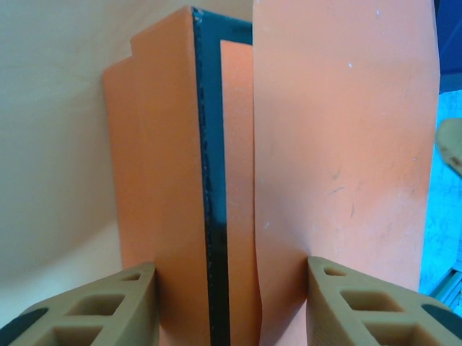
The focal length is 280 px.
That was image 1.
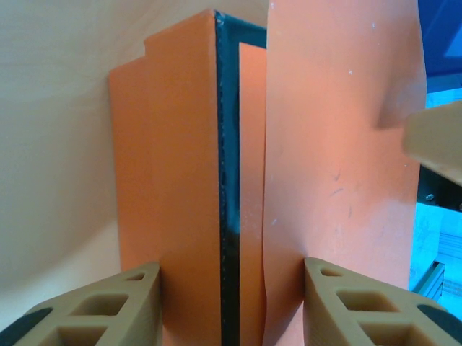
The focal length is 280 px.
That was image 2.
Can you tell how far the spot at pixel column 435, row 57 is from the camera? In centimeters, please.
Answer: 27.1 cm
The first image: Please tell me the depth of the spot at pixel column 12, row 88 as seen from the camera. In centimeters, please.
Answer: 9.1 cm
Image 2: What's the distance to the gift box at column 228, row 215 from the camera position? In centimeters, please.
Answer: 6.4 cm
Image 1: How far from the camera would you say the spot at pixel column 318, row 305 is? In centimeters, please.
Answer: 7.5 cm
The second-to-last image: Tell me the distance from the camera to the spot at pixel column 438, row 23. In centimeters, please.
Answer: 29.5 cm
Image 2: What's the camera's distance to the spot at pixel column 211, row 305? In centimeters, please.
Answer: 6.9 cm
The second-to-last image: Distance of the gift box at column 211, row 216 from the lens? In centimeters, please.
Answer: 6.1 cm
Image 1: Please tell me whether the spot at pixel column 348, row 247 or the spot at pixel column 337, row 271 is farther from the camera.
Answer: The spot at pixel column 348, row 247
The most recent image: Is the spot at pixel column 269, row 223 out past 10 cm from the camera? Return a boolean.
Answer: False
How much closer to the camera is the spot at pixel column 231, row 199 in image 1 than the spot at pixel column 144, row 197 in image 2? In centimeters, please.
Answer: 3.3 cm
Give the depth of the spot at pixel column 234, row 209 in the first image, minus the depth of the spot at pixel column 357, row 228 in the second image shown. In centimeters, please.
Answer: -5.3 cm
